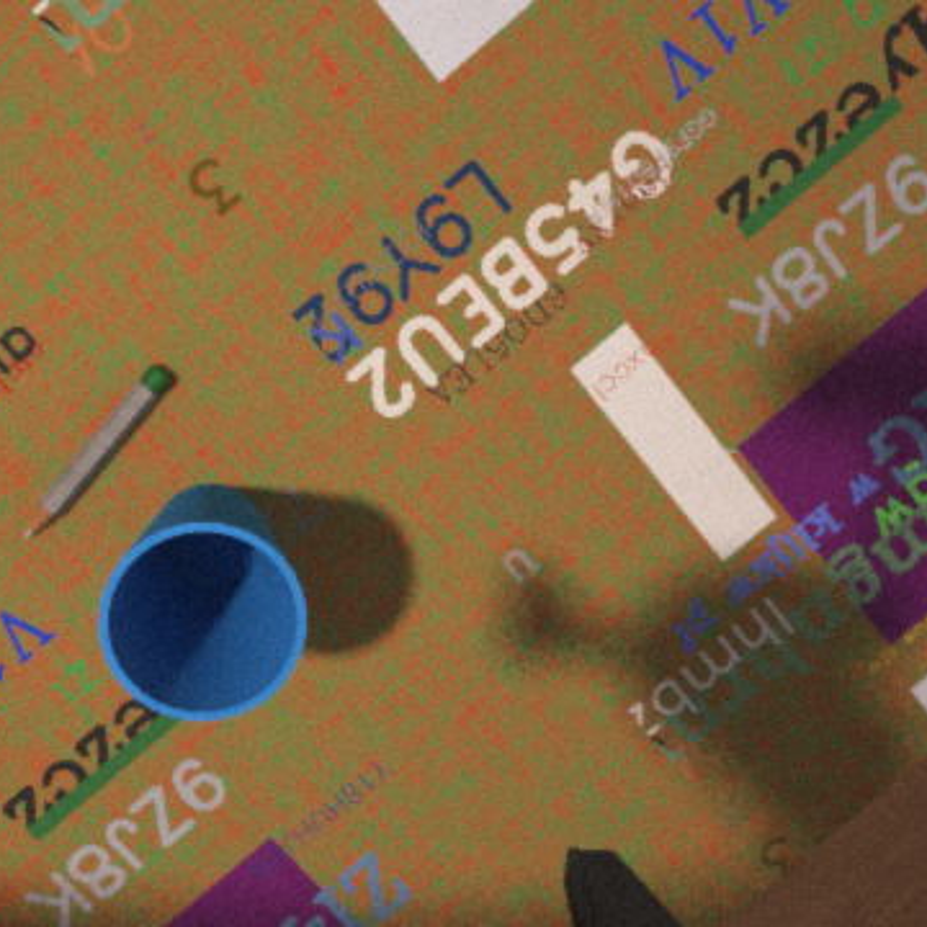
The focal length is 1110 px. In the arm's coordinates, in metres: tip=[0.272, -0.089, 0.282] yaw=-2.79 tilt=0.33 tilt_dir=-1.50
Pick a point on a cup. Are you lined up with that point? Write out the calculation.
Cup: at (204, 608)
Where the gripper would land: (242, 452)
Gap right in the image: about -0.017 m
Gap up in the image: about -0.058 m
Image right, in the arm's axes = (cos(yaw), sin(yaw)) = (cos(-2.79), sin(-2.79)) = (-0.939, -0.344)
Image up, in the arm's axes = (-sin(yaw), cos(yaw)) = (0.344, -0.939)
Move = gap right * image right + gap up * image up = -0.017 * (-0.939, -0.344) + (-0.058) * (0.344, -0.939) = (-0.004, 0.060) m
New position = tip + move = (0.272, -0.089) + (-0.004, 0.060) = (0.268, -0.029) m
Distance to move = sqrt((-0.004)^2 + 0.060^2) = 0.060 m
Lined up (within 0.02 m)? 0.060 >= 0.02, so no
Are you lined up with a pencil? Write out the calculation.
Pencil: at (101, 446)
Where the gripper would land: (242, 452)
Gap right in the image: about -0.056 m
Gap up in the image: about 0.005 m
Image right, in the arm's axes = (cos(yaw), sin(yaw)) = (cos(-2.79), sin(-2.79)) = (-0.939, -0.344)
Image up, in the arm's axes = (-sin(yaw), cos(yaw)) = (0.344, -0.939)
Move = gap right * image right + gap up * image up = -0.056 * (-0.939, -0.344) + 0.005 * (0.344, -0.939) = (0.054, 0.015) m
New position = tip + move = (0.272, -0.089) + (0.054, 0.015) = (0.326, -0.074) m
Distance to move = sqrt(0.054^2 + 0.015^2) = 0.056 m
Lined up (within 0.02 m)? 0.056 >= 0.02, so no
